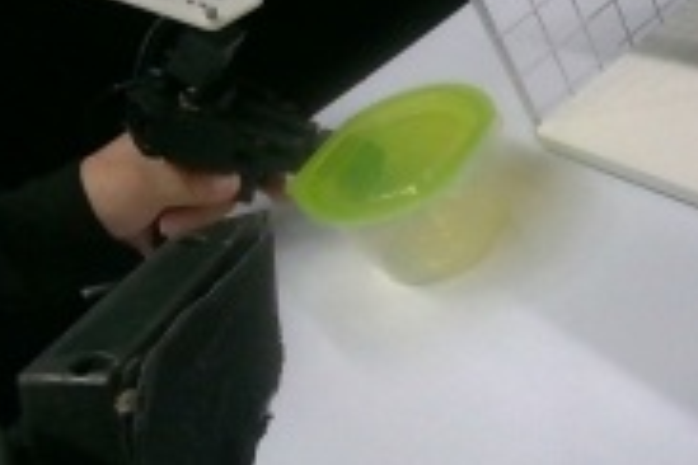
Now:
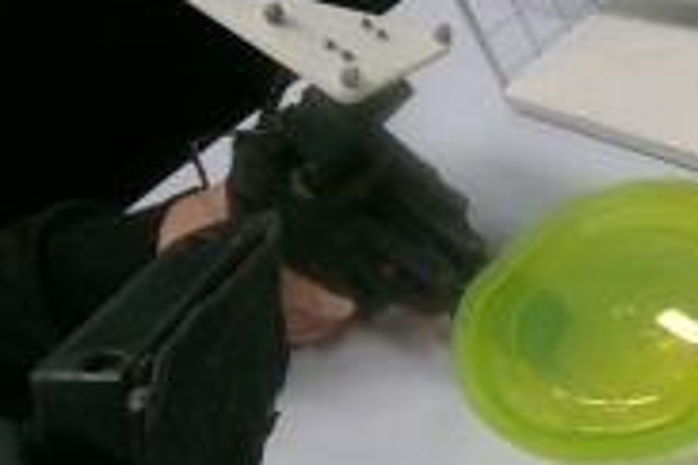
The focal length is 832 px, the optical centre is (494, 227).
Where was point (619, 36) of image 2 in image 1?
[654, 79]
